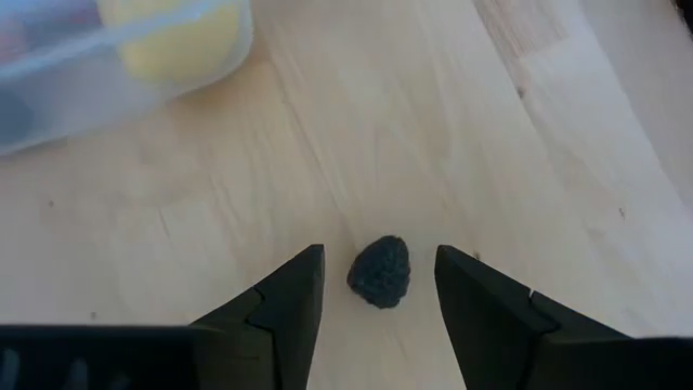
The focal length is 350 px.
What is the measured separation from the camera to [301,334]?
0.253 ft

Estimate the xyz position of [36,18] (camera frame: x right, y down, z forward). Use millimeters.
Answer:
(-128, -73, 142)

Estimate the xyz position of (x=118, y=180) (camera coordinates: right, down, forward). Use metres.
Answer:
(-0.094, -0.007, 0.141)

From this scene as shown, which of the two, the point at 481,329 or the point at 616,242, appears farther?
the point at 616,242

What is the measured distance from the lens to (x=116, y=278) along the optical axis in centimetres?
13.8

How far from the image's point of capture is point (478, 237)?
149 millimetres

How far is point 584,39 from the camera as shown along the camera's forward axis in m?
0.16

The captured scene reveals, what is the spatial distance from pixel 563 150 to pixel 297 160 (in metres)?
0.12

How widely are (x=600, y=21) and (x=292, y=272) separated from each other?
18.2cm

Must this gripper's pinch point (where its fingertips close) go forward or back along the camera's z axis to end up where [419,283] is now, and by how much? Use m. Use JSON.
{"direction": "forward", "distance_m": 0.036}

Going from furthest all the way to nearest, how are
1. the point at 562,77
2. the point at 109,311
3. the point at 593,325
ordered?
the point at 562,77 > the point at 109,311 > the point at 593,325

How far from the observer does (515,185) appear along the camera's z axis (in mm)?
152

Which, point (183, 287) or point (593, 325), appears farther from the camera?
point (183, 287)

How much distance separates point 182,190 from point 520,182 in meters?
0.14

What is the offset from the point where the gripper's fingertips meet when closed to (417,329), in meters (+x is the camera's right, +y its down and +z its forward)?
(0.018, 0.035, 0.034)

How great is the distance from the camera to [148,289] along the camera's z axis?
0.14 meters

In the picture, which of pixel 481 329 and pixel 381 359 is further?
pixel 381 359

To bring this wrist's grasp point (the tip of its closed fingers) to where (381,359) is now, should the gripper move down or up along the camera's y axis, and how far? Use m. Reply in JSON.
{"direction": "down", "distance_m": 0.046}

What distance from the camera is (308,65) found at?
151 mm

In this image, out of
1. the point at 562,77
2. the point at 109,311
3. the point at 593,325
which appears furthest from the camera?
the point at 562,77

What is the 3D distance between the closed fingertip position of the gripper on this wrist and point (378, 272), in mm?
26

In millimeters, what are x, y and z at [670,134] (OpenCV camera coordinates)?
(147, -29, 159)

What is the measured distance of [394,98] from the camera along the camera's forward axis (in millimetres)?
152

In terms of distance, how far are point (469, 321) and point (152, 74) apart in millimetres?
121

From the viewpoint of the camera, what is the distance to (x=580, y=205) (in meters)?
0.15

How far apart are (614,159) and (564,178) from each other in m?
0.03

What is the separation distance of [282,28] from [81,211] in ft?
0.37
